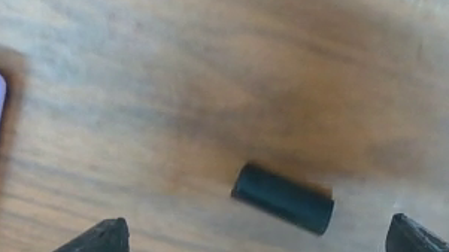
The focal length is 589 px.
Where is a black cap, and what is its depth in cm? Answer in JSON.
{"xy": [282, 198], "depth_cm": 18.1}
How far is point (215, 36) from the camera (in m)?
0.170
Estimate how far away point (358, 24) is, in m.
0.166
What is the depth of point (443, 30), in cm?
16.5
